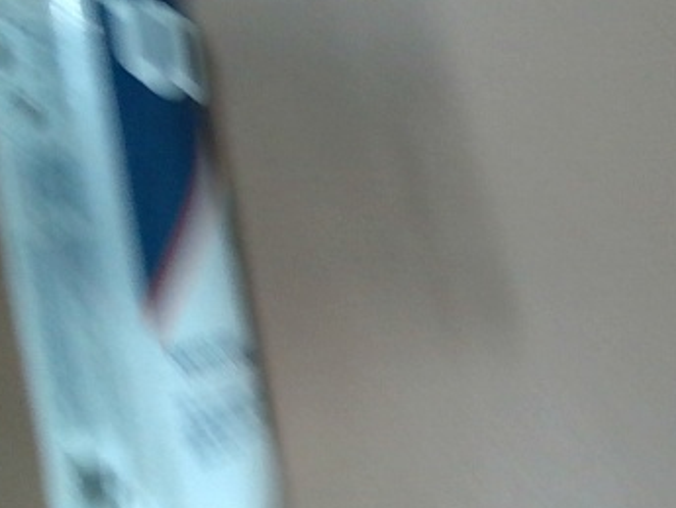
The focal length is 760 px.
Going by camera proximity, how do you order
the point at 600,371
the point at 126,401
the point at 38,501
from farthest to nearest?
the point at 38,501
the point at 600,371
the point at 126,401

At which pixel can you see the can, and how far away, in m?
[128, 269], 0.230 m

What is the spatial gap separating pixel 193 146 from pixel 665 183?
182 mm

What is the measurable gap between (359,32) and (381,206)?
0.233 feet

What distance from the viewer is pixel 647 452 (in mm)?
291

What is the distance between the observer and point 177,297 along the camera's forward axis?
234 mm

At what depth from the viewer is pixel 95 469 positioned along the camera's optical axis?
229 mm

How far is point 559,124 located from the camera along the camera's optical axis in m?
0.298

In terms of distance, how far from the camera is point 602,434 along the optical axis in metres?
0.294

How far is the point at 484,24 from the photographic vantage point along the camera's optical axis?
0.993 ft

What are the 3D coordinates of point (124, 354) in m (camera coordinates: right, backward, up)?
(-0.062, -0.228, -0.029)

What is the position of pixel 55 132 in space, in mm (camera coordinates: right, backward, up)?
(-82, -232, 36)

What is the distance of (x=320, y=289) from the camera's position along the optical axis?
1.013ft

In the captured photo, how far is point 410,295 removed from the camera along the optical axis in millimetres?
304

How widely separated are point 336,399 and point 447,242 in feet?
0.255

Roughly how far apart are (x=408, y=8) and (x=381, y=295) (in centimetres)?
11.6

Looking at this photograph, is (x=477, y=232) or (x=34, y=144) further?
(x=477, y=232)

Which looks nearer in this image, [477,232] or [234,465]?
[234,465]
